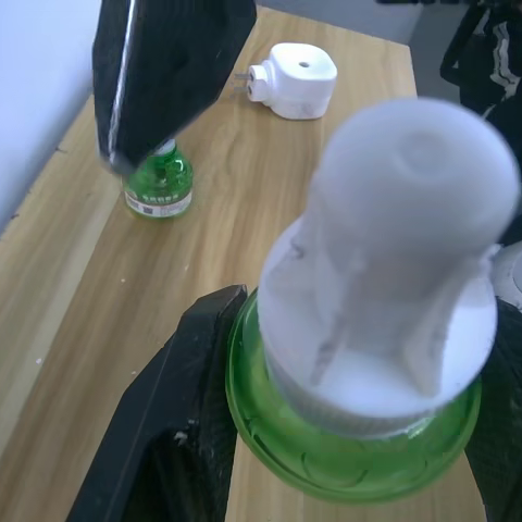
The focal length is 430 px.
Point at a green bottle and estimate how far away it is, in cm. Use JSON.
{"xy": [159, 189], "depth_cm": 27.7}
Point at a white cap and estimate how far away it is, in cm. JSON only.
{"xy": [367, 350], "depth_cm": 5.8}
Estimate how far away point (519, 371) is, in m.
0.06
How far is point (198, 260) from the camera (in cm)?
28.4
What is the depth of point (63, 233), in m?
0.28
